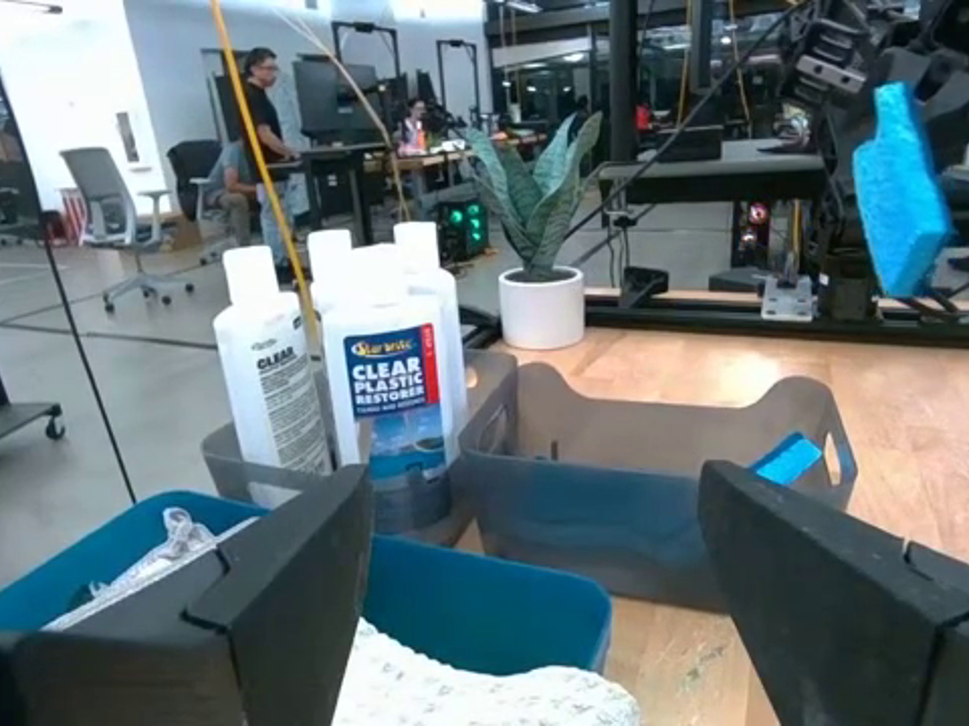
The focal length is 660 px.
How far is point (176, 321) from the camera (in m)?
4.088
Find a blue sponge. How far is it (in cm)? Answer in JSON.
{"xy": [899, 192], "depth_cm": 34.3}
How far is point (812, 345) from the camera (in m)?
0.662
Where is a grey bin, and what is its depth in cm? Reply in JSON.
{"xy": [612, 442], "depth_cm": 44.8}
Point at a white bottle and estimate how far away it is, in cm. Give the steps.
Position in the image: (422, 230)
Endpoints: (413, 221), (468, 401)
Span in the image = sqrt((468 - 413)^2 + (401 - 221)^2) = 188 px
True span: about 11.6 cm
Distance = focal length * true span / span in the image = 660 * 11.6 / 188 = 40.7 cm
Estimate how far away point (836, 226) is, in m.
0.642
